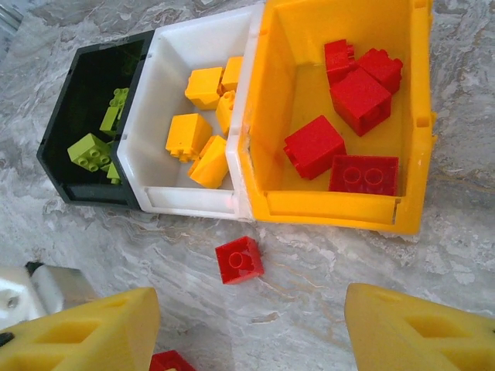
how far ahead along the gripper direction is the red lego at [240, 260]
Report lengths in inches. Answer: ~5.3 in
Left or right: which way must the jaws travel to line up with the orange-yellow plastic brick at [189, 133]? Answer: Left
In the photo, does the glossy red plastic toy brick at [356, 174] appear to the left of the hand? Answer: No
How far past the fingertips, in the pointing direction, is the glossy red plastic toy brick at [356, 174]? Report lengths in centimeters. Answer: ~14.5 cm
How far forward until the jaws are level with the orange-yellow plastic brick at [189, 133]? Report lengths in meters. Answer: ~0.227 m
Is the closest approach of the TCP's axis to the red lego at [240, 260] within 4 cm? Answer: No
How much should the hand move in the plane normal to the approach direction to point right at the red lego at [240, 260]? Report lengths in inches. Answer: Left 0.3 in, down 3.7 in
